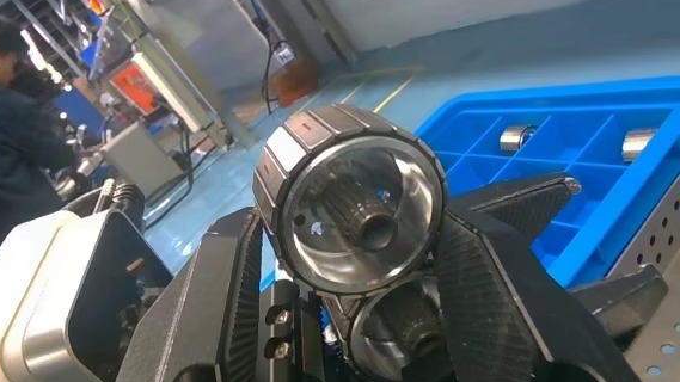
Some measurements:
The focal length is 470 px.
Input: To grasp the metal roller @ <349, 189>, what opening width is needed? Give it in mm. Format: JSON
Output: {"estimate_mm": 38}
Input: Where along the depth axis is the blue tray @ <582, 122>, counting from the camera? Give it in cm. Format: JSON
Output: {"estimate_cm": 36.5}
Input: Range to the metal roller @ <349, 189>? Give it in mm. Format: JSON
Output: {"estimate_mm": 89}
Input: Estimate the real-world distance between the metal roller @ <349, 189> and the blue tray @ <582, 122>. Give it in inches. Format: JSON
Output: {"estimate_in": 13.9}
